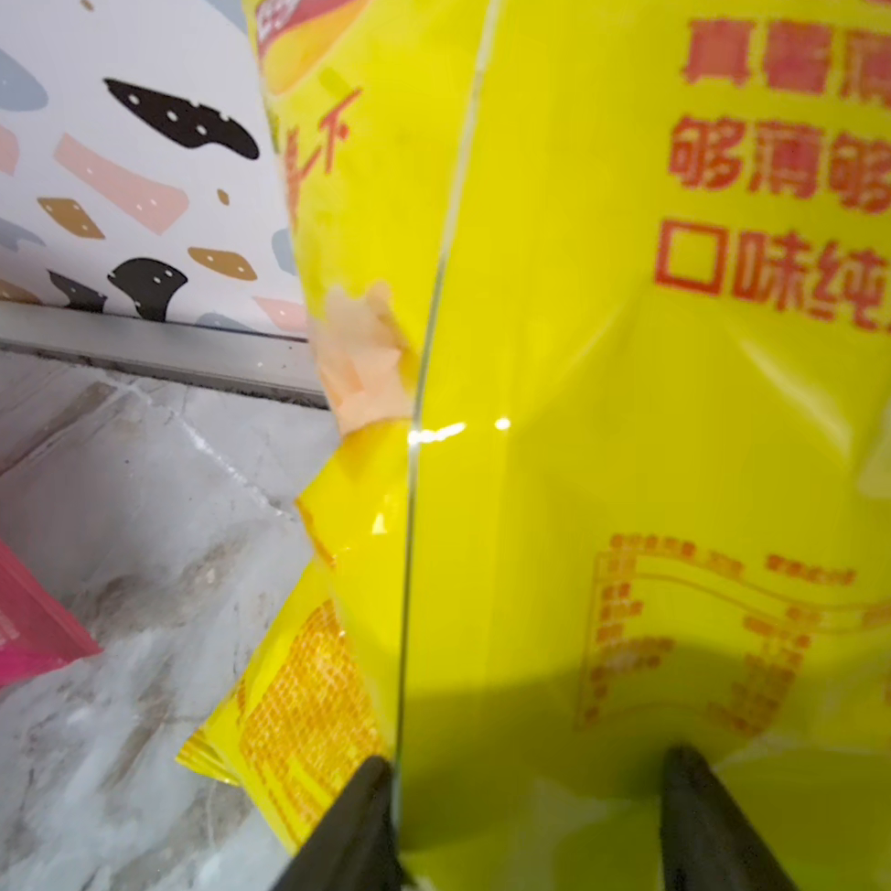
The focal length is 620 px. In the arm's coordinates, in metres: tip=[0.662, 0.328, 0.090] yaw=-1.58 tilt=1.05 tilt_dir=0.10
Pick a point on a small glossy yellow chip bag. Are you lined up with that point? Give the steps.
Small glossy yellow chip bag: pixel (666, 364)
Going straight down, the gripper lands at: (538, 782)
Offset right in the image: about 0.025 m
Offset up in the image: about 0.034 m
Image right, in the arm's axes = (cos(yaw), sin(yaw)) = (cos(-1.58), sin(-1.58)) = (-0.009, -1.000)
Image up, in the arm's axes = (-sin(yaw), cos(yaw)) = (1.000, -0.009)
Move = offset right * image right + offset up * image up = 0.025 * (-0.009, -1.000) + 0.034 * (1.000, -0.009) = (0.034, -0.025) m
Target = tip + move = (0.662, 0.328) + (0.034, -0.025) = (0.696, 0.303) m
Distance to move = sqrt(0.034^2 + (-0.025)^2) = 0.042 m
Lined up (within 0.02 m)? 0.042 >= 0.02, so no
